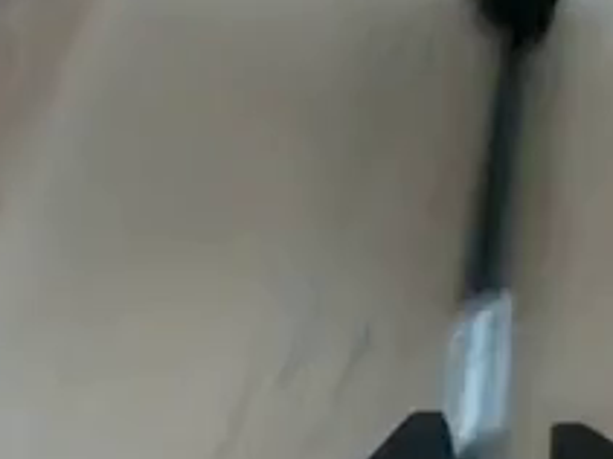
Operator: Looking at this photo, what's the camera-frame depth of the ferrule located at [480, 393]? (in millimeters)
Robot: Around 129 mm.
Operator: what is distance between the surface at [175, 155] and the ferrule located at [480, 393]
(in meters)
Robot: Around 0.062 m.
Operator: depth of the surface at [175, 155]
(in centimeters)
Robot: Around 15.5 cm.
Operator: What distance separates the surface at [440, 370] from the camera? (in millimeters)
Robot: Around 131 mm.
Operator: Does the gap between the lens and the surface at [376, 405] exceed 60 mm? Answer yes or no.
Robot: Yes.
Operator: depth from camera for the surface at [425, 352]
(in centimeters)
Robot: Around 13.3 cm.
